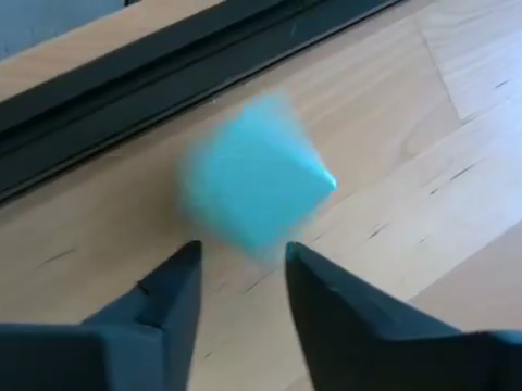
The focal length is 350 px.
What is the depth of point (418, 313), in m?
0.064
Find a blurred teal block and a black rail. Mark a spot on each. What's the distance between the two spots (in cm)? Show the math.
Blurred teal block: at (258, 186), depth ≈ 9.6 cm
Black rail: at (78, 120), depth ≈ 9.4 cm
Offset in the image plane ≈ 5.1 cm
Depth offset = 9.6 − 9.4 = 0.2 cm
Distance = √(offset in the image plane² + depth offset²) = √(5.1² + 0.2²) = 5.1 cm
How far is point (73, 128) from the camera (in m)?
0.093
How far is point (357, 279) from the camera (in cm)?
8.0
